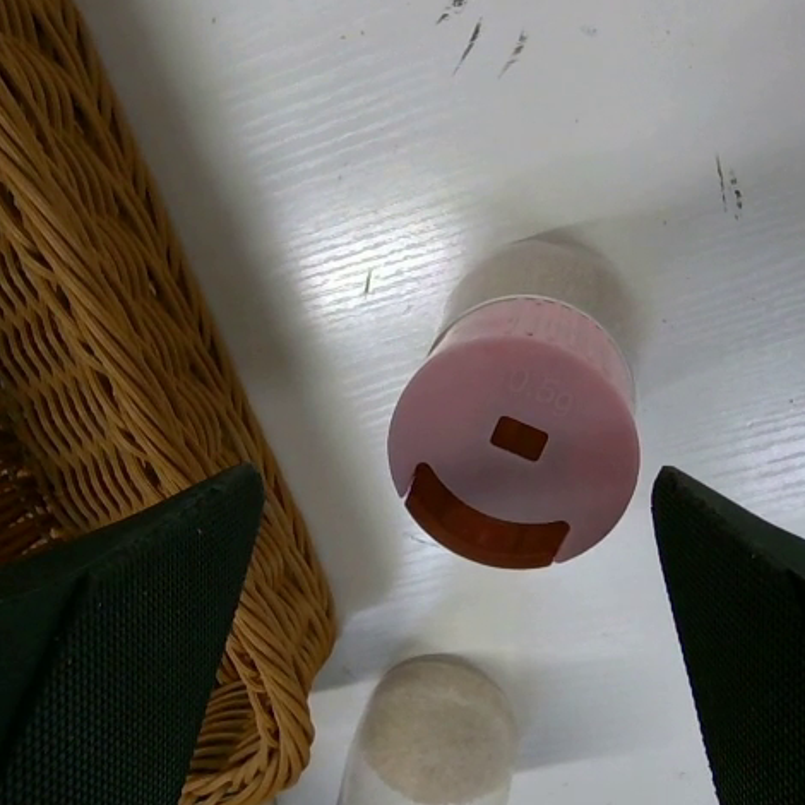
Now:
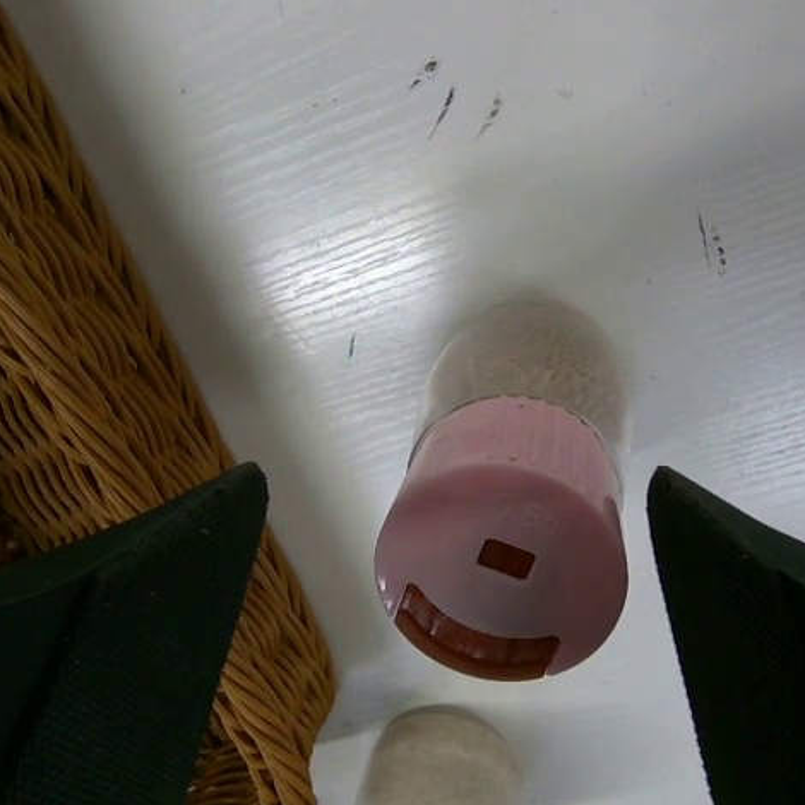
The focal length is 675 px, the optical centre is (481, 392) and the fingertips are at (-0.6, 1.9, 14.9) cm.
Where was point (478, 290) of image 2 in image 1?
[500, 229]
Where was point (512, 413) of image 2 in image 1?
[530, 306]
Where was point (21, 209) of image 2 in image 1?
[51, 123]
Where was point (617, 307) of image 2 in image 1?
[634, 247]
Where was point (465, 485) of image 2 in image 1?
[480, 359]
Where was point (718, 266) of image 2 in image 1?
[734, 209]
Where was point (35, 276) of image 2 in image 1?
[62, 184]
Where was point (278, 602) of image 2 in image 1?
[283, 537]
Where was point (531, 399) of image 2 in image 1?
[549, 301]
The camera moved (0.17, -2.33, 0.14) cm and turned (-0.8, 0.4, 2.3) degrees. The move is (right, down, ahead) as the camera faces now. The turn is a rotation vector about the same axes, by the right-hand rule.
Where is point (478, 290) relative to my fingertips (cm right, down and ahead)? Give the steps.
Same point in image 1: (500, 229)
Lens distortion: small
Without the rotation = (500, 229) rotated by (0.8, -0.4, -2.3) degrees = (489, 218)
Disparity in y = 218 − 290 = -72 px
Pixels from centre = 218 − 392 = -174 px
Depth = (focal length × move down − pixels from centre × move ahead) / disparity = (675 × (-2.33) − (-174) × 0.14) / (-72) = (-1572.75 − (-24.36)) / (-72) = -1548.39 / (-72) = 21.5 cm
Right of the camera = (x − centre x) × depth / focal length = (478 − 481) × 21.5 / 675 = -0.1 cm
Down from the camera = (y − centre y) × depth / focal length = (290 − 392) × 21.5 / 675 = -3.2 cm
From the fingertips = (right, down, depth) − fingertips = (-0.1, -3.2, 21.5) − (-0.6, 1.9, 14.9) = (0.5, -5.1, 6.6) cm
Would closing now pinch that exact spot? no
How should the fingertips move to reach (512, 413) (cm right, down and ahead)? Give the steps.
Same point in image 1: (530, 306)
Lens distortion: small
Without the rotation = (530, 306) rotated by (0.8, -0.4, -2.3) degrees = (522, 295)
Disparity in y = 295 − 413 = -118 px
Pixels from centre = 295 − 392 = -97 px
Depth = (focal length × move down − pixels from centre × move ahead) / disparity = (675 × (-2.33) − (-97) × 0.14) / (-118) = (-1572.75 − (-13.58)) / (-118) = -1559.17 / (-118) = 13.2 cm
Right of the camera = (x − centre x) × depth / focal length = (512 − 481) × 13.2 / 675 = 0.6 cm
Down from the camera = (y − centre y) × depth / focal length = (413 − 392) × 13.2 / 675 = 0.4 cm
From the fingertips = (right, down, depth) − fingertips = (0.6, 0.4, 13.2) − (-0.6, 1.9, 14.9) = (1.2, -1.5, -1.7) cm
Would closing now pinch that exact spot? no
